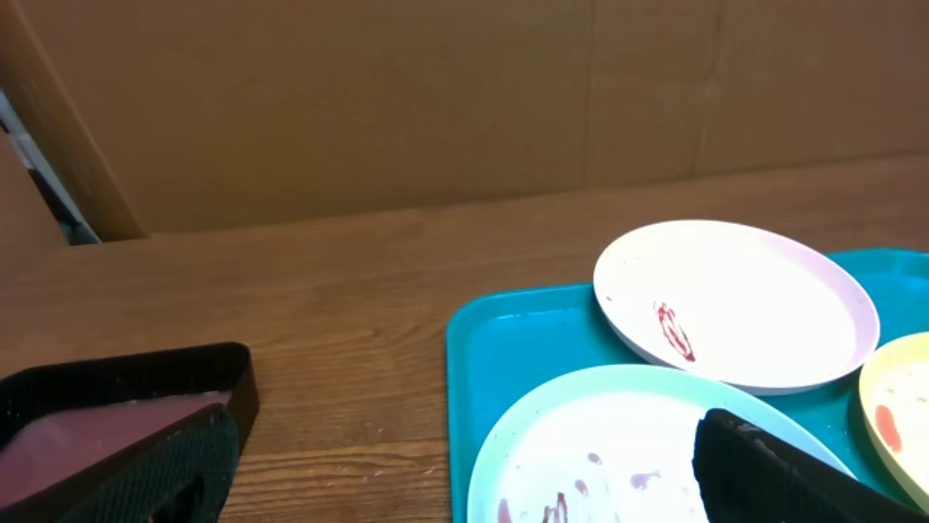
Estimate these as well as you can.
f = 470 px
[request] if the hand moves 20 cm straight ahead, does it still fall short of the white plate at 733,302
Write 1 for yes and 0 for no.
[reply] 1
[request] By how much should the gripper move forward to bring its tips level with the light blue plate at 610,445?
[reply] About 12.8 cm
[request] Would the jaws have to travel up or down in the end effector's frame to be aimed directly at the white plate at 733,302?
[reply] Down
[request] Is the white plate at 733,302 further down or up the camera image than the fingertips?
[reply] Up
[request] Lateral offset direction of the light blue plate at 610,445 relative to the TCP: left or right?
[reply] Right
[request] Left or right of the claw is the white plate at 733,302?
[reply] Right
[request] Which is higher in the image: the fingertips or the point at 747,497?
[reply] The fingertips
